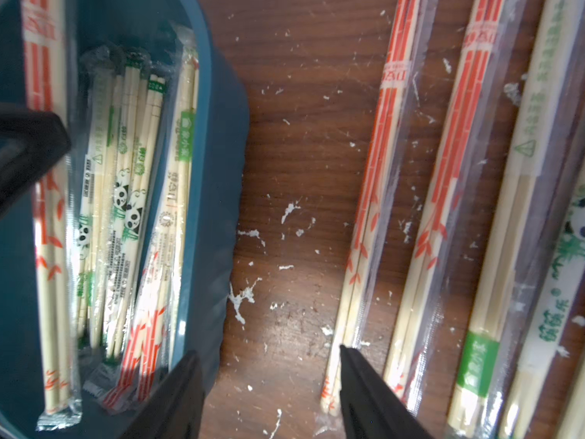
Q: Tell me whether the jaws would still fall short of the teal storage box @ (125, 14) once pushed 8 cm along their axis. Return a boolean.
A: true
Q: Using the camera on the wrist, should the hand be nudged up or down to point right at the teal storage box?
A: up
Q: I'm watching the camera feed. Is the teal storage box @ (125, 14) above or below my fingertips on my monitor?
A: above
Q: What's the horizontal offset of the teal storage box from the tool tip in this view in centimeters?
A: 8.0 cm left
